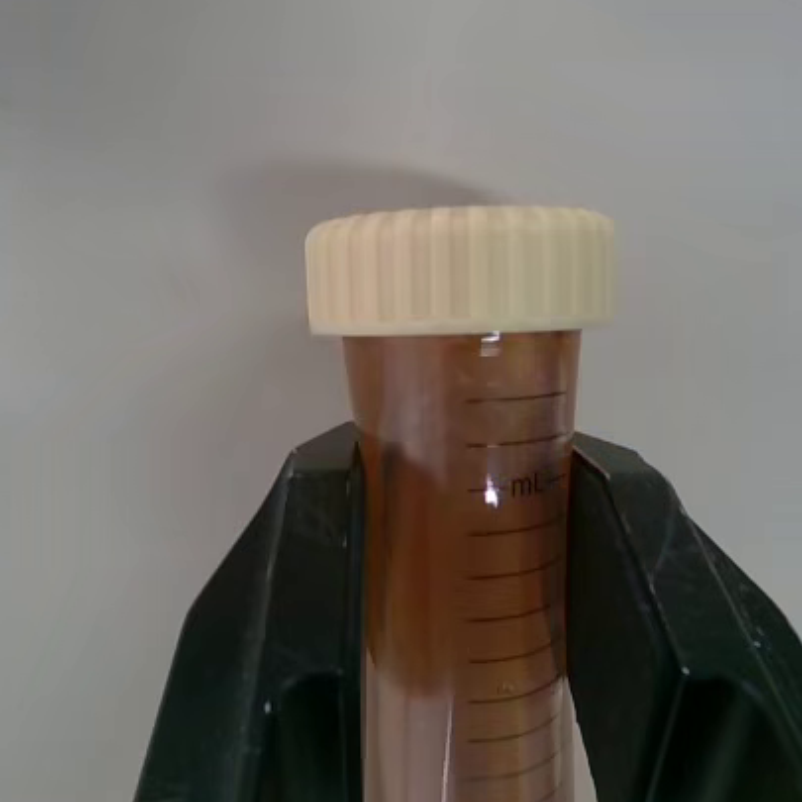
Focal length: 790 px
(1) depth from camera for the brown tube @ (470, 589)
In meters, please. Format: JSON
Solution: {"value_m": 0.084}
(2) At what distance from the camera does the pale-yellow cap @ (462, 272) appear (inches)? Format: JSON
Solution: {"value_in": 3.1}
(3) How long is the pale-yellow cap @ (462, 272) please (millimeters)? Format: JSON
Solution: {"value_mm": 35}
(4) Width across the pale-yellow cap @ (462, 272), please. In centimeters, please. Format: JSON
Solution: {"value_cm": 1.3}
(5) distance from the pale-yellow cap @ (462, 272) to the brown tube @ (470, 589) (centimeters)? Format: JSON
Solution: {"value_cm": 3.4}
